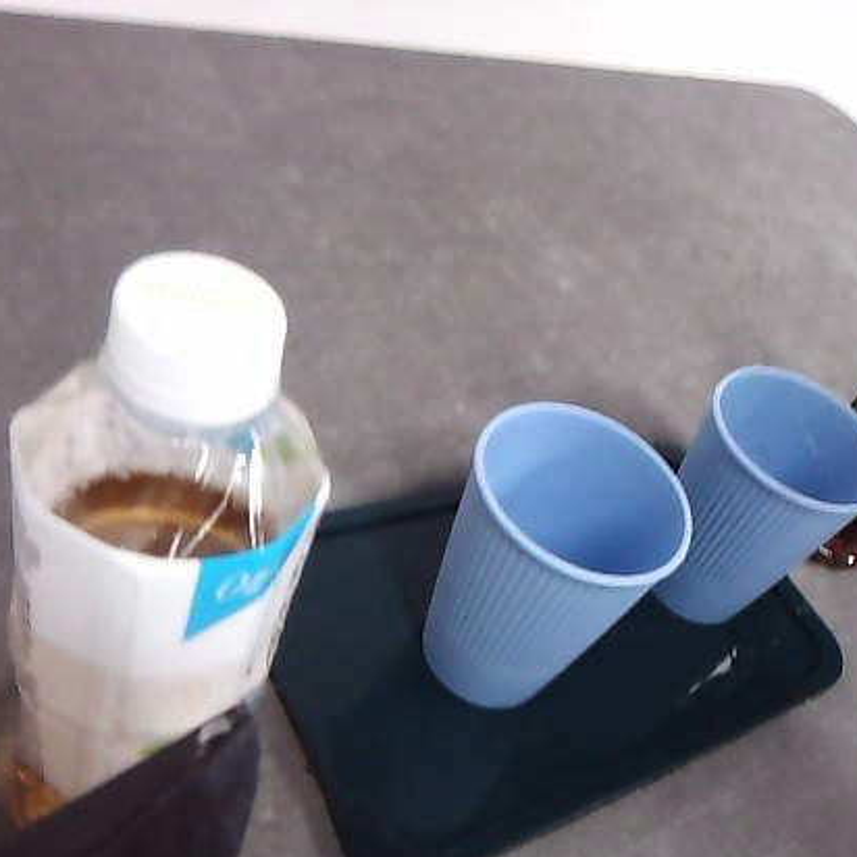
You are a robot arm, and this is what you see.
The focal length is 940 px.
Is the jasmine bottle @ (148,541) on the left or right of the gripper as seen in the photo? left
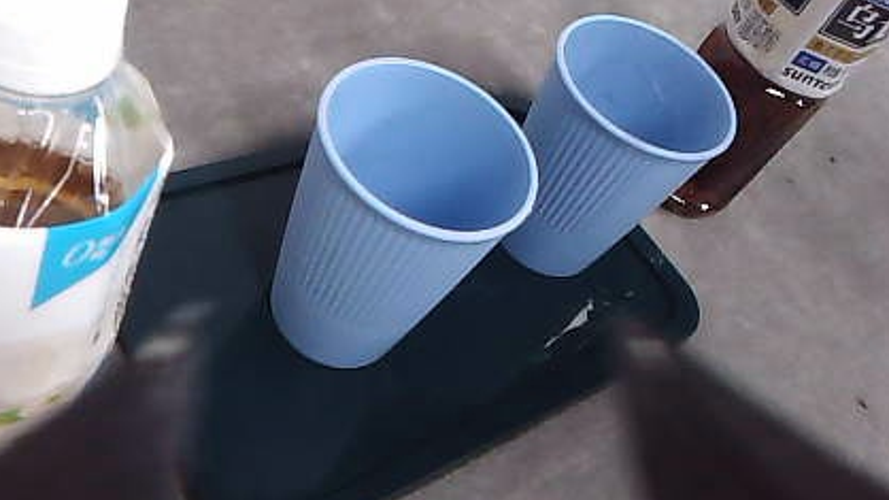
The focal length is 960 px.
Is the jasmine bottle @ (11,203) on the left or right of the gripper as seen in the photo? left
